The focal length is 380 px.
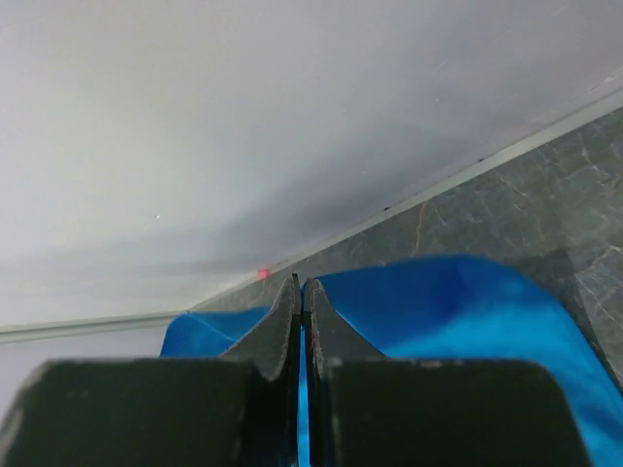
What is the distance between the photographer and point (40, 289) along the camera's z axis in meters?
0.510

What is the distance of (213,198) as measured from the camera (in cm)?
30.7

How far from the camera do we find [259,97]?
195mm

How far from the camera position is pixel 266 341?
0.288 feet

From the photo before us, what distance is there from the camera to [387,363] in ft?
0.113

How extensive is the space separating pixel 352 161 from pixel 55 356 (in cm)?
79.1

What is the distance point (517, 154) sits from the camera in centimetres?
27.8

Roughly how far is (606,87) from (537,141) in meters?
0.049

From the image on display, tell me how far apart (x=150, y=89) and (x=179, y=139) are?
0.044 meters

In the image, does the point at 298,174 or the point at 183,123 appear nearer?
the point at 183,123

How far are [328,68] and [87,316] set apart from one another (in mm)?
798

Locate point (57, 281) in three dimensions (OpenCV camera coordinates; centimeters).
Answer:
(-32.4, 6.1, 48.5)

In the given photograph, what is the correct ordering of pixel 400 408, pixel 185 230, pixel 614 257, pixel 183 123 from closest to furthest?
pixel 400 408
pixel 183 123
pixel 614 257
pixel 185 230

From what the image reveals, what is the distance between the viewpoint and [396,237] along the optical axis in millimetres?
366

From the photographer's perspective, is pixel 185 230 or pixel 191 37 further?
pixel 185 230

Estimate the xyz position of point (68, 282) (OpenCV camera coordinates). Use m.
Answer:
(-0.318, 0.064, 0.498)

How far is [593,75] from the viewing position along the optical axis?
21.6cm
